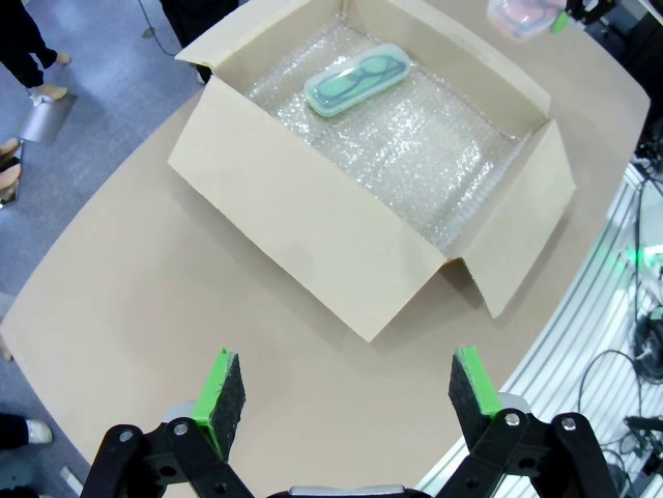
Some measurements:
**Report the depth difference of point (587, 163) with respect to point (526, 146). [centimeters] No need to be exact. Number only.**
9

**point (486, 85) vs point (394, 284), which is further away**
point (486, 85)

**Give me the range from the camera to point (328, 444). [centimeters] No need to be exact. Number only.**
42

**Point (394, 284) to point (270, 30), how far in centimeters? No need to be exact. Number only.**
36

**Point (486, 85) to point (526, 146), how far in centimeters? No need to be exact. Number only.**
10

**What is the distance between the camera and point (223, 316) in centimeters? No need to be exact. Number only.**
45

